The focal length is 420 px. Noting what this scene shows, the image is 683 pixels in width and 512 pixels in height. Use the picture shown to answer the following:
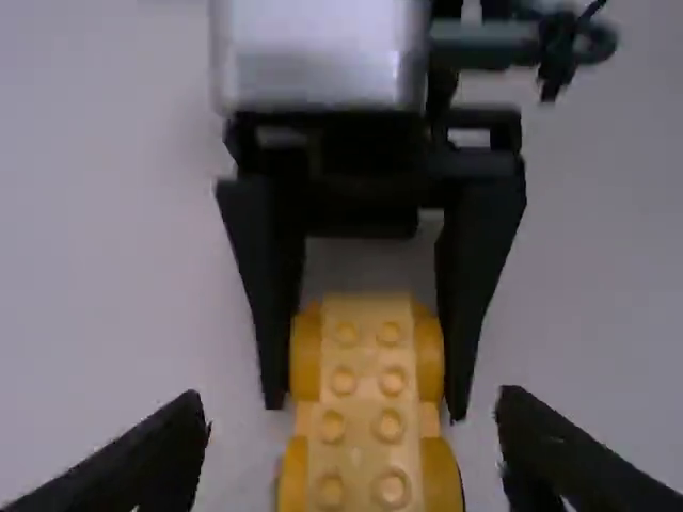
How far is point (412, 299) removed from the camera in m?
0.16

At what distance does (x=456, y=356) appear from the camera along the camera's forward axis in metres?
0.14

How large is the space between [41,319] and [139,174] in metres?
0.10

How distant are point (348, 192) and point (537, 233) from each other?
0.402ft

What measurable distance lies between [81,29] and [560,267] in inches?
15.60

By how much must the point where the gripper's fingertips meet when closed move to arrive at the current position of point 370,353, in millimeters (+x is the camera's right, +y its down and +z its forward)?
(6, -3, 47)

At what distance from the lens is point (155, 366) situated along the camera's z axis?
0.18 meters

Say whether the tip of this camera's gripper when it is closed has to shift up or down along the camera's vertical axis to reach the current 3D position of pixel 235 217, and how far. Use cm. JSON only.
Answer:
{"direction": "up", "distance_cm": 4.8}

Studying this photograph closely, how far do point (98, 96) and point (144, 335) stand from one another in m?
0.20

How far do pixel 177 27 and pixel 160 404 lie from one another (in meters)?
0.30

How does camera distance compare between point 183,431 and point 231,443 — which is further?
point 231,443

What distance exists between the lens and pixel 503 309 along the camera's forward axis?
0.634 ft

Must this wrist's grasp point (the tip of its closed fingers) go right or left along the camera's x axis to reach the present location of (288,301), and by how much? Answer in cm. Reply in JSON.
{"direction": "left", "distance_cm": 2.2}

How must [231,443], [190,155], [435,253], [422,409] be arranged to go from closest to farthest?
[422,409] < [231,443] < [435,253] < [190,155]

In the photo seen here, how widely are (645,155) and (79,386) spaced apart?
1.062 feet

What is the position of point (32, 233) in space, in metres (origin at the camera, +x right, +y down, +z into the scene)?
(-0.171, -0.015, 0.222)

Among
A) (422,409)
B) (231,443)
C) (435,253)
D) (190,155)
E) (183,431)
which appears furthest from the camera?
(190,155)

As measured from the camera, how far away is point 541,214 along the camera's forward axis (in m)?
0.22

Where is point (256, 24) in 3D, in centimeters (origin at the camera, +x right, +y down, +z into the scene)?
(-1.9, -4.9, 8.6)

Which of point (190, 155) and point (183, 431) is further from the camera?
point (190, 155)

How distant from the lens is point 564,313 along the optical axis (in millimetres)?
192

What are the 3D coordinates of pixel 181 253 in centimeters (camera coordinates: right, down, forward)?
(-8.7, -0.4, 21.3)

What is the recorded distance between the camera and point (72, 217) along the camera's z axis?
0.23 metres

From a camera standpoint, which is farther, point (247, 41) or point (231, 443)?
point (231, 443)

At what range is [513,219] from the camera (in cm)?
13.1

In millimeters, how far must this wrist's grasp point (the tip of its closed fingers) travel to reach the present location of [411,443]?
45

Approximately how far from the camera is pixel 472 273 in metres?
0.13
